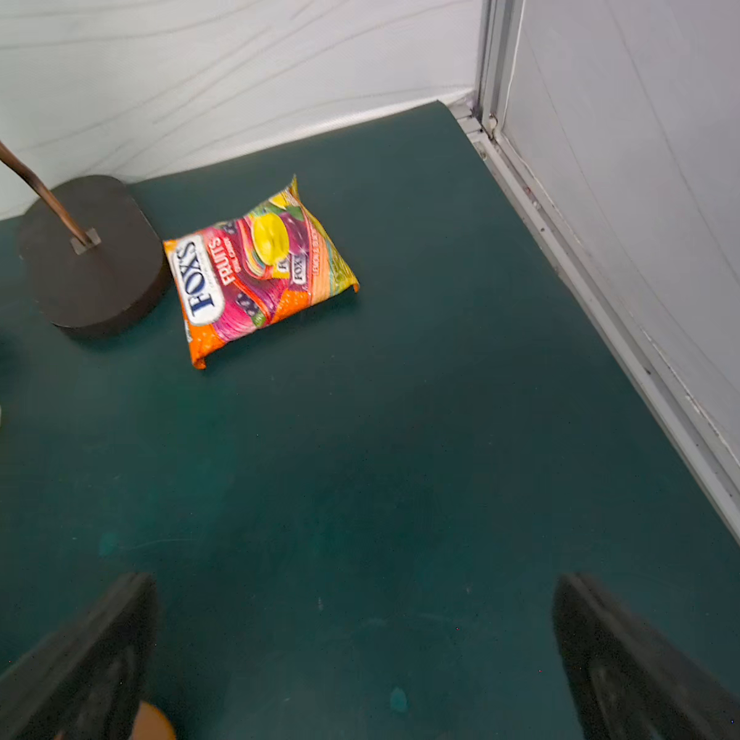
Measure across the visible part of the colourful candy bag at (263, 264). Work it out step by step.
Actual span ≈ 14.0 cm
Opposite edges: (182, 305), (326, 233)
Span in the image = √((326 - 182)² + (305 - 233)²) = 161 px
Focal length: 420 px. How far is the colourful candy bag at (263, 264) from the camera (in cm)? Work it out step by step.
Depth = focal length · actual span / span in the image = 420 · 14.0 / 161 = 36.5 cm
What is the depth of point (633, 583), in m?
0.247
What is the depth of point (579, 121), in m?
0.387
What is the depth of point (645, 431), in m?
0.290
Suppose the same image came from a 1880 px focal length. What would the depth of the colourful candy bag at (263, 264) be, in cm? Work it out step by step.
Depth = focal length · actual span / span in the image = 1880 · 14.0 / 161 = 163.5 cm
